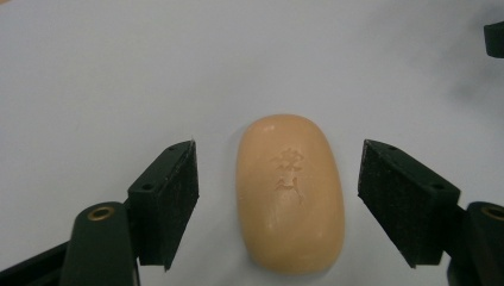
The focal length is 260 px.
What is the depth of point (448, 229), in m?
0.07
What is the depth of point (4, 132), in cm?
18.4
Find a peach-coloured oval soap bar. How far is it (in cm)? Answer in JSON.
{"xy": [290, 192], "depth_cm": 13.5}
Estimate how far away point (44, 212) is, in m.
0.16
